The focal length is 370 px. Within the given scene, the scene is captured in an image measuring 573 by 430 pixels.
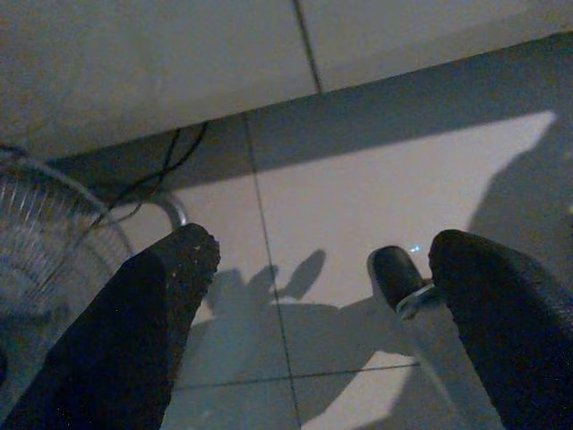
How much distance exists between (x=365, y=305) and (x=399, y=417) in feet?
0.616

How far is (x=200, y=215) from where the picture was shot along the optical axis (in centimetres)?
67.0

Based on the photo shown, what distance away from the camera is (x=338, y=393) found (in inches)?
24.09

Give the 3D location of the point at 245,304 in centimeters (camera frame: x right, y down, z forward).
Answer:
(-7.2, 15.9, 65.0)

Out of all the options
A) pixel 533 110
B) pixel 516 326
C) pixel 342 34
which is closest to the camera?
pixel 516 326

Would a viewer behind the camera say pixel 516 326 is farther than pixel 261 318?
No

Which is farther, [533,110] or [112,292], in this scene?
[533,110]

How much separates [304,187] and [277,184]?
0.048 metres

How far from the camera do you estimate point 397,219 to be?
604mm

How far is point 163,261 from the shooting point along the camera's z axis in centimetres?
7.7

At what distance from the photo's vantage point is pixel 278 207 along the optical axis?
2.115 feet

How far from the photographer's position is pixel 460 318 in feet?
0.288

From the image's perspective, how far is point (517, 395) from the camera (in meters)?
0.068

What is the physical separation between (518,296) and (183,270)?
0.224ft

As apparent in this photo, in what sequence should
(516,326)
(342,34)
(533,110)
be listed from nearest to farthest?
(516,326) → (342,34) → (533,110)

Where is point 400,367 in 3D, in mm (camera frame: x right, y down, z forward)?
(188, 250, 592)

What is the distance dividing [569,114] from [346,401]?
1.914 ft

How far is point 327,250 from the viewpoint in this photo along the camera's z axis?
0.626m

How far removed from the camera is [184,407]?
2.206 feet

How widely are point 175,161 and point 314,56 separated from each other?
353 millimetres

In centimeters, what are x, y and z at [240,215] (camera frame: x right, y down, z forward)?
(-8.2, 0.0, 65.7)

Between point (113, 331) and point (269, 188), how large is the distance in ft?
1.930

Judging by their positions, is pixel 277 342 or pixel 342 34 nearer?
pixel 342 34
